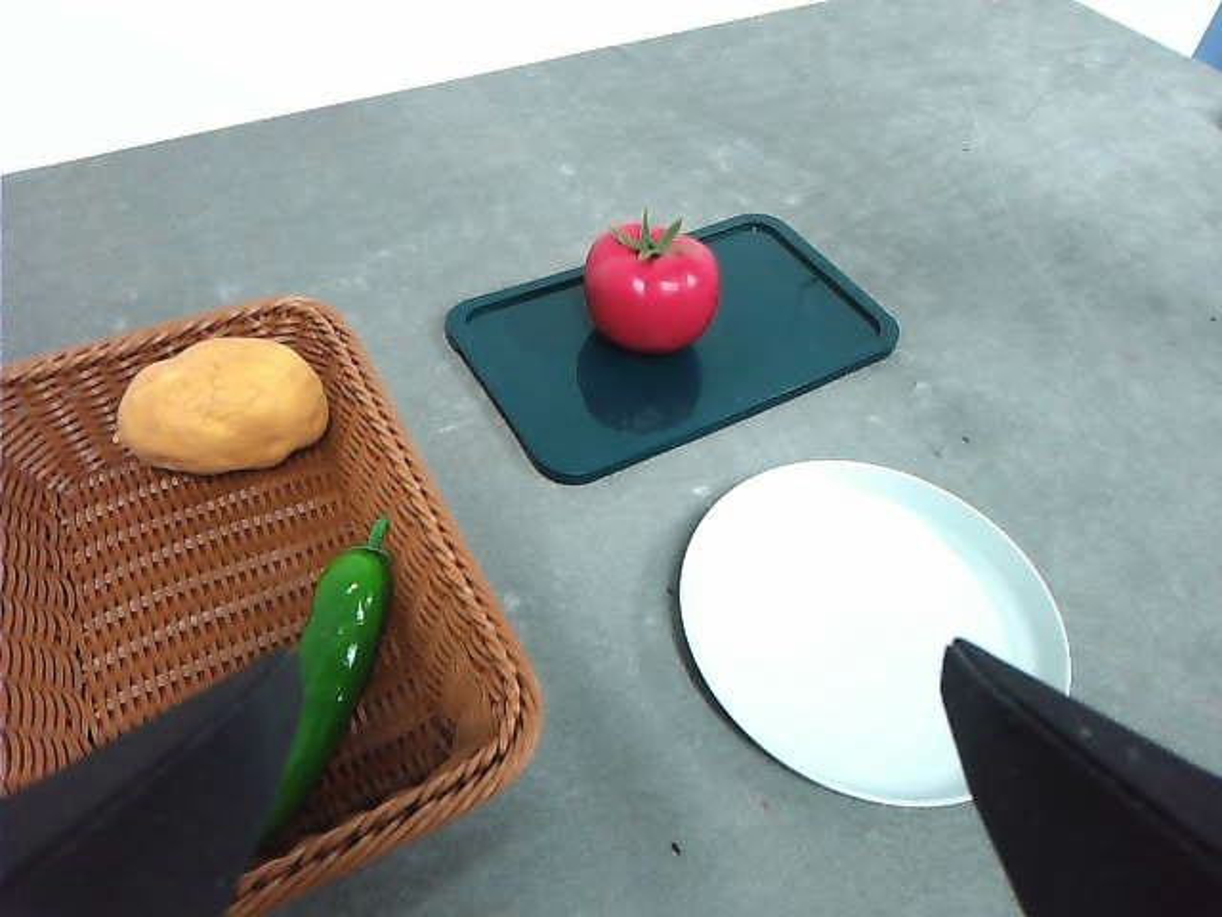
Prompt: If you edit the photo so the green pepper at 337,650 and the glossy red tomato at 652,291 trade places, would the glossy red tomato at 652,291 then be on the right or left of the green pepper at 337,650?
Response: Left.

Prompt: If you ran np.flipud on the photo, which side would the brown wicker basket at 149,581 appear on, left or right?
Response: Left.

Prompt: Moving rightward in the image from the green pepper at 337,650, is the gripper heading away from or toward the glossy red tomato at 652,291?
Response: Toward.

